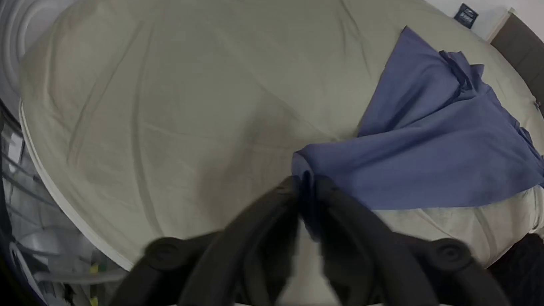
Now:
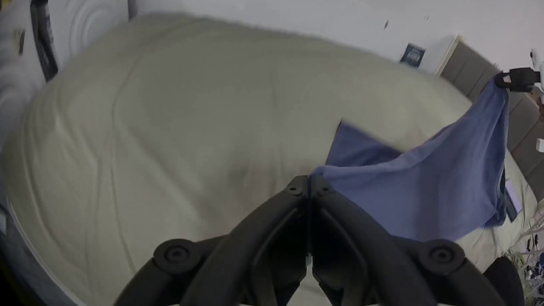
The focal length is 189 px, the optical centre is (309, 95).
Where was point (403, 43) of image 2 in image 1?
[457, 2]
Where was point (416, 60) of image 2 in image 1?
[468, 21]
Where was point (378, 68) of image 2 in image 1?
[433, 12]
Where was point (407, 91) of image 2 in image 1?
[460, 38]
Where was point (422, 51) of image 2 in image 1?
[475, 14]
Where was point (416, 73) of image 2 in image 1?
[467, 30]
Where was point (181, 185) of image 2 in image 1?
[228, 38]
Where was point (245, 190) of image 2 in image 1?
[302, 51]
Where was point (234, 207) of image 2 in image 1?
[287, 63]
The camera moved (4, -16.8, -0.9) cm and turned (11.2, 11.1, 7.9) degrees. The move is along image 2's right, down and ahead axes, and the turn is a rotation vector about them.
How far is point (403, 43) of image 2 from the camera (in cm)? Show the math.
Match in image 1: (457, 2)
Lens distortion: too large to triangulate
Estimated depth ≈ 114.8 cm
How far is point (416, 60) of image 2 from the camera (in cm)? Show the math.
Match in image 1: (468, 21)
Lens distortion: too large to triangulate
Estimated depth ≈ 122.6 cm
